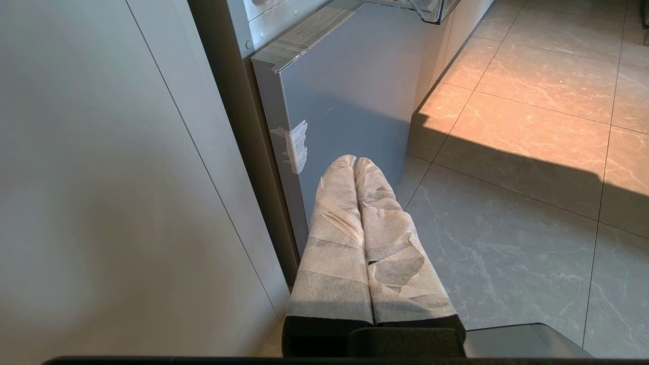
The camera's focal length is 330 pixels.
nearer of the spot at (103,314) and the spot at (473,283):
the spot at (103,314)
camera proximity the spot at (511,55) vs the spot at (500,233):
the spot at (500,233)
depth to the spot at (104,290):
427 millimeters
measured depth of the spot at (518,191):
1270 millimeters
